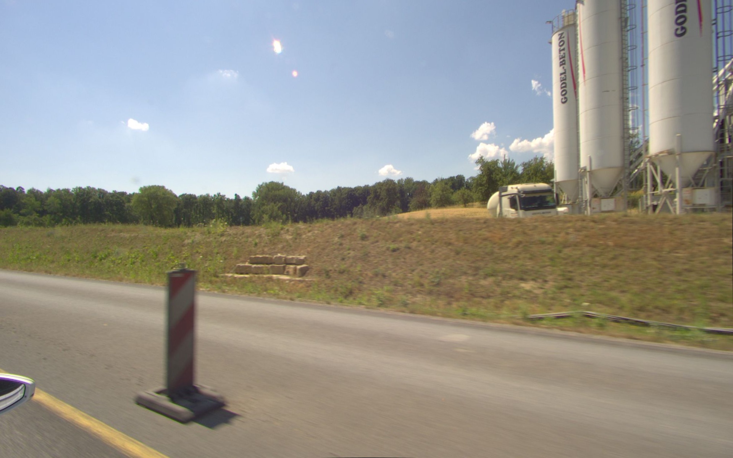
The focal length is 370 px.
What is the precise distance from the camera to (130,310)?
798cm

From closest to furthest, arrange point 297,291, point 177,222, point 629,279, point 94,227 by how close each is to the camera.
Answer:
point 629,279 < point 297,291 < point 177,222 < point 94,227

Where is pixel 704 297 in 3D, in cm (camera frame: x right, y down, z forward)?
(734, 128, 815)

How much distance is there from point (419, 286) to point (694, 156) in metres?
19.4

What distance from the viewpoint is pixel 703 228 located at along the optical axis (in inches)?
395

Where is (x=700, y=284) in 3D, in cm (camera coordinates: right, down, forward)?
(756, 106, 850)

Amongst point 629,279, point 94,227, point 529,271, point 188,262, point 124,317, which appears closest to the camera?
point 124,317

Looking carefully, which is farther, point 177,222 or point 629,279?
point 177,222

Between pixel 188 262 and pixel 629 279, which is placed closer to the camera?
pixel 629 279

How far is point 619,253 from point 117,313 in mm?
12208

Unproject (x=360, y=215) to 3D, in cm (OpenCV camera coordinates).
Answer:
(-28, -88, 1674)

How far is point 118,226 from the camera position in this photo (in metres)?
27.3

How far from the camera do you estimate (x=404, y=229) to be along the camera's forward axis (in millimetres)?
14695

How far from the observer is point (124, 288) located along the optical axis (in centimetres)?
1172

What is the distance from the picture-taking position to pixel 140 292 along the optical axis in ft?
35.6

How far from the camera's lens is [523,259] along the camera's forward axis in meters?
11.0

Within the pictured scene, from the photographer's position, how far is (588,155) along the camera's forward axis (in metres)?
25.9

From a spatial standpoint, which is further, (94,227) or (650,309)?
(94,227)

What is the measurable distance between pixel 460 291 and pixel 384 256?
356 cm

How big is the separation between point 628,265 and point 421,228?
6.77 m

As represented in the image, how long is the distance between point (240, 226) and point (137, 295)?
1232 centimetres

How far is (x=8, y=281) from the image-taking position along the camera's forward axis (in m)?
13.7

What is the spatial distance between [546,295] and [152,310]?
9.21 meters
